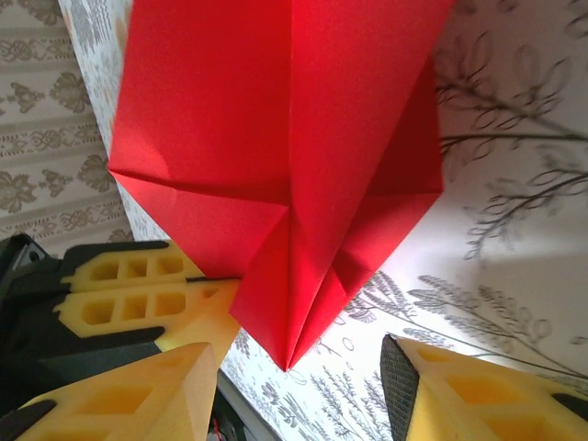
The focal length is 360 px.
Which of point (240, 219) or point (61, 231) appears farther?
point (61, 231)

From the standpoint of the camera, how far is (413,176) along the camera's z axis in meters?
0.086

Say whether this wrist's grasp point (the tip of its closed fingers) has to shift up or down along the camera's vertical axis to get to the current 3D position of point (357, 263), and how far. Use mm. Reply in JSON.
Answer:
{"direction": "up", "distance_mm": 23}

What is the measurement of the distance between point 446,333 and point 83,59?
2.041 ft

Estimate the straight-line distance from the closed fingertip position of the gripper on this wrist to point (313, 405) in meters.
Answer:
0.126

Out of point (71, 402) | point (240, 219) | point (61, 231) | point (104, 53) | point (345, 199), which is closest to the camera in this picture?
point (71, 402)

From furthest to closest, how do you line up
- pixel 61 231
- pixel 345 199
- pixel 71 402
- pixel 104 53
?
pixel 61 231 > pixel 104 53 > pixel 345 199 > pixel 71 402

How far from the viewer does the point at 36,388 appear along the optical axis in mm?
117

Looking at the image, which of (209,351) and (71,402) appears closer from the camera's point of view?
(71,402)

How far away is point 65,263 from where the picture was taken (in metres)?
0.137

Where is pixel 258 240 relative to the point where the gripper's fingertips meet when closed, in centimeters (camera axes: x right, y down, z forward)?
(-1.4, -2.9, 2.3)

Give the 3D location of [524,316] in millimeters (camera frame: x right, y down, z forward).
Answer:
(52, 22, 81)

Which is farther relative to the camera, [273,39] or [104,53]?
[104,53]

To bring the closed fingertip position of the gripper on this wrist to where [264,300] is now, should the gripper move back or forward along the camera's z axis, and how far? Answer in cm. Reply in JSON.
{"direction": "forward", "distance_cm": 2.9}

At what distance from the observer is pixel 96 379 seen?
7.0 cm

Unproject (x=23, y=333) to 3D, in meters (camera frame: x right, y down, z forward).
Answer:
(-0.089, 0.037, 0.115)

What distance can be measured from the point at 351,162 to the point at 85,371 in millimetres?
105

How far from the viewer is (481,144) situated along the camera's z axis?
0.078 m

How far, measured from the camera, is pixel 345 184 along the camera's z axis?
0.081m

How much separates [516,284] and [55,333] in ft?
0.435

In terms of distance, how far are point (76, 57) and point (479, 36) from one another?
0.684 m

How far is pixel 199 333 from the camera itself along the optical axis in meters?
0.126

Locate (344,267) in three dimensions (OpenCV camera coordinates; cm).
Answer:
(1.3, 1.4, 10.2)

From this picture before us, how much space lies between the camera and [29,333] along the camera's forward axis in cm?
11.5

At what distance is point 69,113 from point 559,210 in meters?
0.729

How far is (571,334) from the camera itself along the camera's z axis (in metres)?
0.074

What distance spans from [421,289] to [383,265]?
0.58 inches
